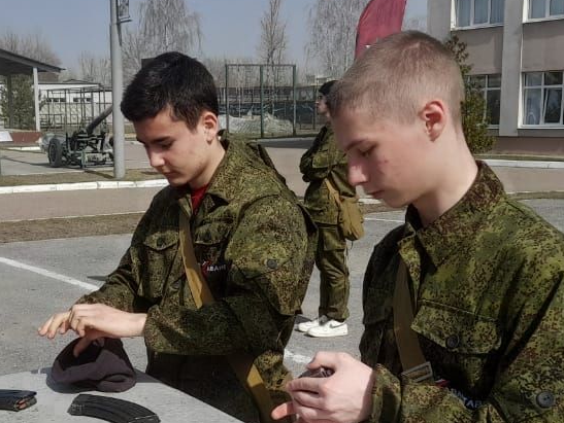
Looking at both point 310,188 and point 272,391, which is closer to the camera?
point 272,391

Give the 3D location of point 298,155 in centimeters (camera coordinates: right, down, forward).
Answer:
(47, -170, 2860)

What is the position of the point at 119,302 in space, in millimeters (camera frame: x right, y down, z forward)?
(-501, 279, 2774)

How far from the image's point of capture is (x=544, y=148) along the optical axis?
29456 mm

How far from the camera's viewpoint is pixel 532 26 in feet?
96.7

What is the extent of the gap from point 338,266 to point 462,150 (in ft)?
16.5

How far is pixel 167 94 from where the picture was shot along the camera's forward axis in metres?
2.46

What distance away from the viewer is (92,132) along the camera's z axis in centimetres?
2290

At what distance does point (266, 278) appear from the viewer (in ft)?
7.67

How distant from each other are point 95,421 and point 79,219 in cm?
1095

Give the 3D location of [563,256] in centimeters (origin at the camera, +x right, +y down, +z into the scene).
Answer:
(48, 8, 162)

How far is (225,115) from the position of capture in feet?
108

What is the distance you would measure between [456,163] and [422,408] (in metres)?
0.47

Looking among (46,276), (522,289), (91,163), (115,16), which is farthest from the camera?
(91,163)

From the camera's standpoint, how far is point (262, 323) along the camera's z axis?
239 centimetres

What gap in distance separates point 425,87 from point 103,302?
1401 millimetres

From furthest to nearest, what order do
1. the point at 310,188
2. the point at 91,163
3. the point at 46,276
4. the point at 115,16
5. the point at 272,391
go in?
1. the point at 91,163
2. the point at 115,16
3. the point at 46,276
4. the point at 310,188
5. the point at 272,391

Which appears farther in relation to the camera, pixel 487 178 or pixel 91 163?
pixel 91 163

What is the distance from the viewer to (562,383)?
153 cm

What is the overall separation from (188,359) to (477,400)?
1.18 meters

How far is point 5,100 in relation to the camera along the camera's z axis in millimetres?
45993

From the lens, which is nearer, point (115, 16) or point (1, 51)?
point (115, 16)

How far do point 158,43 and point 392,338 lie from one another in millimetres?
67896
